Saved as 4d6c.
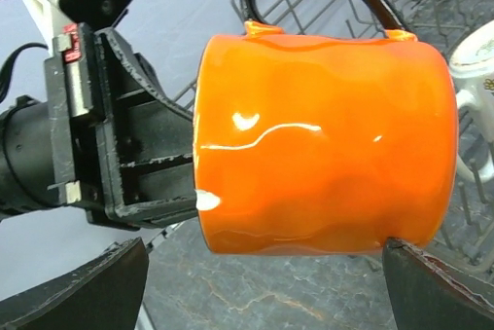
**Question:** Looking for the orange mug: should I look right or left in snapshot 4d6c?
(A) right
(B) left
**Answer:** (A) right

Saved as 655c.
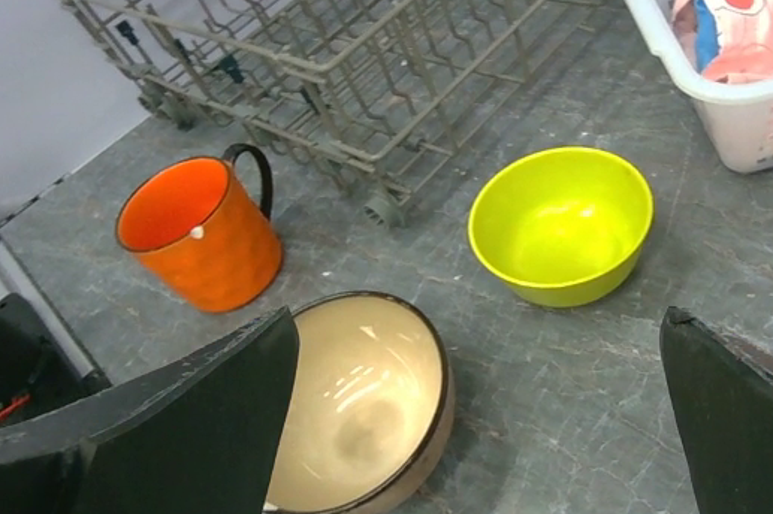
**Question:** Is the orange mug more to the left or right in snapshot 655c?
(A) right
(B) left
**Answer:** (B) left

